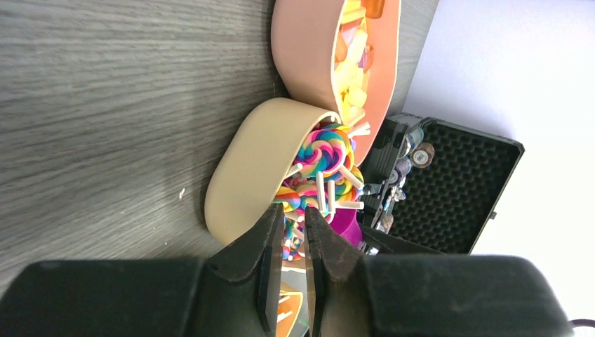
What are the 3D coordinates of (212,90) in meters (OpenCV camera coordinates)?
(-0.041, -0.039, 0.147)

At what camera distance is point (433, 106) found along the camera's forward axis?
26.74 inches

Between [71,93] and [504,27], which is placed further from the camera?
[504,27]

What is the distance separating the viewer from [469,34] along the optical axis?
60.8cm

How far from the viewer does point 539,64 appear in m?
0.57

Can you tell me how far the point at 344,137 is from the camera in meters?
0.17

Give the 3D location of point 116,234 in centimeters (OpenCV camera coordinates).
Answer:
(-7.7, 2.7, 12.7)

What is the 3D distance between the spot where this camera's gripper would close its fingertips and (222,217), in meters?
0.04

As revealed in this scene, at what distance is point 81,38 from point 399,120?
0.48 m

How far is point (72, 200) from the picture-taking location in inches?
4.17

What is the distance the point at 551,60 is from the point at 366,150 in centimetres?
51.5

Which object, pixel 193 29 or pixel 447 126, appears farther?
pixel 447 126

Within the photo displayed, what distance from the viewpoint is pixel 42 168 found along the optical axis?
3.69 inches

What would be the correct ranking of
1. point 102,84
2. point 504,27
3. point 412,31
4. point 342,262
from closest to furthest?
point 342,262 → point 102,84 → point 412,31 → point 504,27

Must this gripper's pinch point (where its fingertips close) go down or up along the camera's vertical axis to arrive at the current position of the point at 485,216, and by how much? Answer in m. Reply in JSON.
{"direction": "down", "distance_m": 0.085}

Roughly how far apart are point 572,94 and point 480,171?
0.682 ft

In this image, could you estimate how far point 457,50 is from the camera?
626 mm

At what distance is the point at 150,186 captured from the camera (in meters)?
0.13

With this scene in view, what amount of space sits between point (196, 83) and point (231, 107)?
0.03 m

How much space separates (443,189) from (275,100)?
24.09 inches

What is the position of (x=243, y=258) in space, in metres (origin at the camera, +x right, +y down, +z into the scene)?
(-0.014, 0.023, 0.079)

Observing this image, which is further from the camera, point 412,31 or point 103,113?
point 412,31

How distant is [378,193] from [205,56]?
412 millimetres

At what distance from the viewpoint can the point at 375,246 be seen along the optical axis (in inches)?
12.85

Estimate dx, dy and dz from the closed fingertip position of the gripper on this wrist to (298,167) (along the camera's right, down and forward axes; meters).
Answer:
(0.003, -0.019, 0.010)

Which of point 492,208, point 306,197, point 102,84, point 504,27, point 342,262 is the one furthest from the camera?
point 492,208

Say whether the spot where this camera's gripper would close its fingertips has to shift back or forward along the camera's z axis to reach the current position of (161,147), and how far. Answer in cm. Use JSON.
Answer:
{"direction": "back", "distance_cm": 1.8}
